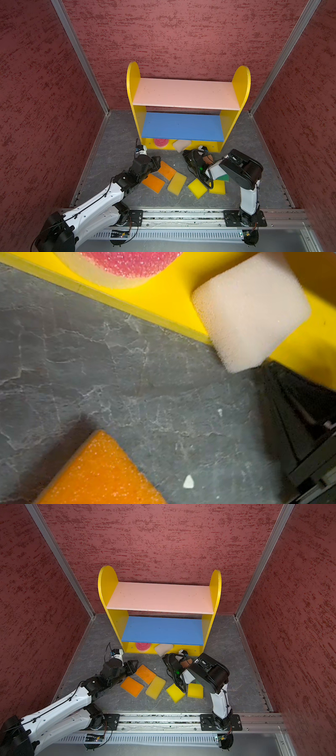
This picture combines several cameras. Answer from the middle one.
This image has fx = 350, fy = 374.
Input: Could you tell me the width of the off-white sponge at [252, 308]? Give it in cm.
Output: About 7.2cm
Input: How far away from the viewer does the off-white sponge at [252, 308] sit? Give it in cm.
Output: About 28.0cm
